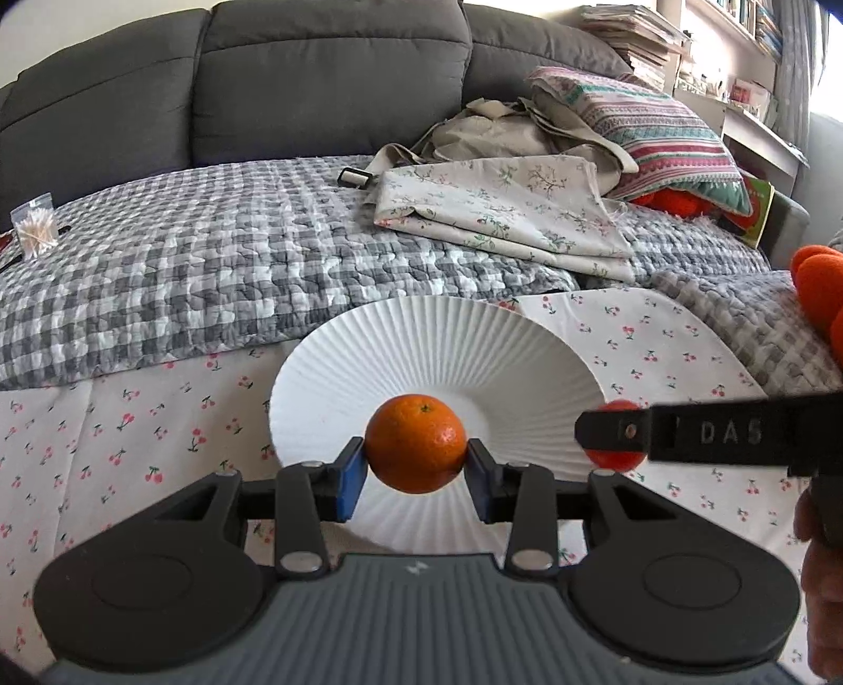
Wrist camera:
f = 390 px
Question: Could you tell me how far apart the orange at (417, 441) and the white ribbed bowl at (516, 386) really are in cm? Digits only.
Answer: 16.7

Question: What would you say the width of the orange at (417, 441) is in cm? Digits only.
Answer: 3.6

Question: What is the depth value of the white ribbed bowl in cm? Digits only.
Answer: 27.9

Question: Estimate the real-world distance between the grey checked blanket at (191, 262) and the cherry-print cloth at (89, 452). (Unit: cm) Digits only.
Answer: 19.2

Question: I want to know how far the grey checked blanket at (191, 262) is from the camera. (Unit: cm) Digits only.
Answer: 31.3

